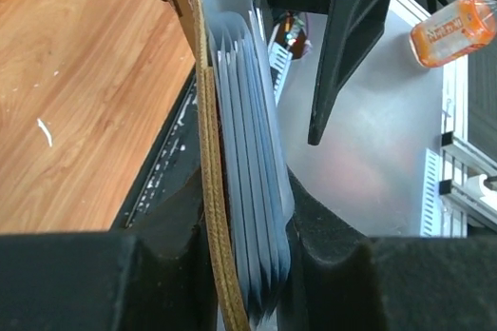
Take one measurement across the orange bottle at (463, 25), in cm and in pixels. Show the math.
Real size ≈ 10.2 cm
Edges: (453, 3), (476, 50)
Size in the image = √((476 − 453)² + (50 − 3)²) = 52 px
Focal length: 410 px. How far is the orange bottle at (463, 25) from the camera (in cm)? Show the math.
Depth = focal length × real size ÷ size in the image = 410 × 10.2 ÷ 52 = 80.4 cm
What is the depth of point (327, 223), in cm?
8.6
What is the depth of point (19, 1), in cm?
47.5
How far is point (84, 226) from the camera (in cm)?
43.2
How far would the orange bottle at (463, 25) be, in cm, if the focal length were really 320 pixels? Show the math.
Depth = focal length × real size ÷ size in the image = 320 × 10.2 ÷ 52 = 62.8 cm
